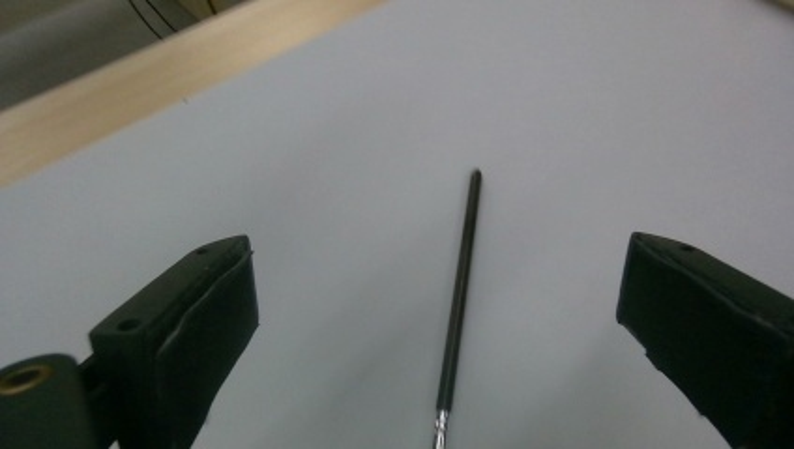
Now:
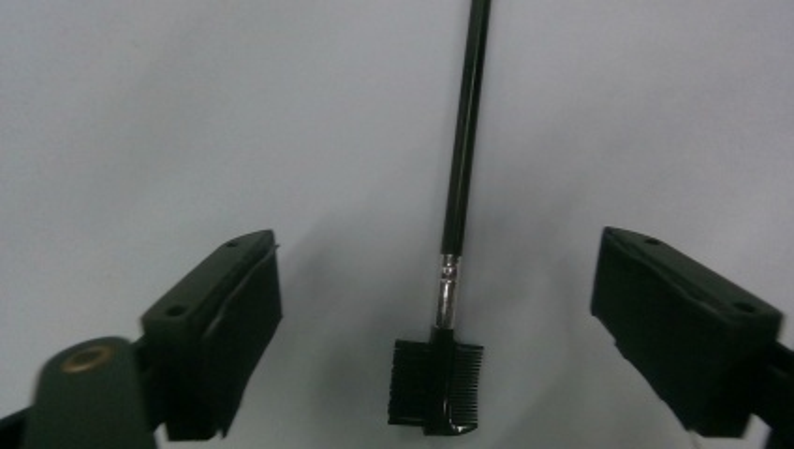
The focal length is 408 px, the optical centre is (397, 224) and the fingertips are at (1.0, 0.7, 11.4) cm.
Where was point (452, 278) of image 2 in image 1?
[444, 428]
